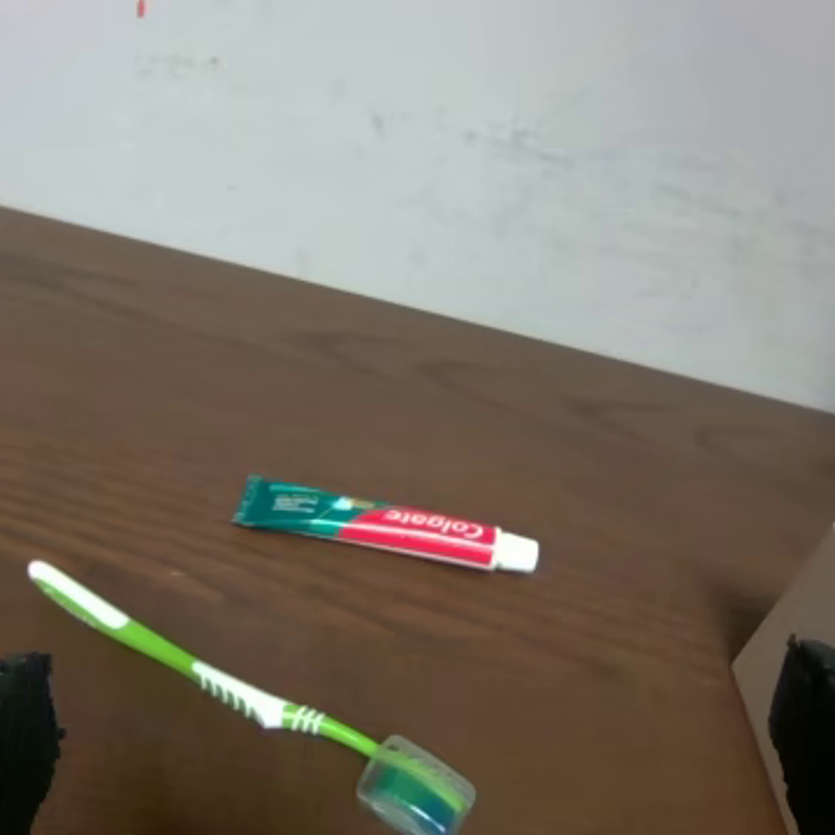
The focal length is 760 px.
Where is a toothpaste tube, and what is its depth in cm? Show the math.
Position in the image: (288, 509)
Endpoints: (241, 499), (536, 560)
Size in pixels = √((536 - 241)² + (560 - 499)²) = 301 px
Actual size ≈ 14.7 cm
Distance = focal length · actual size / size in pixels = 760 · 14.7 / 301 = 37.1 cm
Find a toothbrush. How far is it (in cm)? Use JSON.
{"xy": [418, 792], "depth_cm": 25.2}
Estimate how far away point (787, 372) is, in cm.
63.4
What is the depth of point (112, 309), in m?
0.50
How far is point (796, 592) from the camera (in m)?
0.32
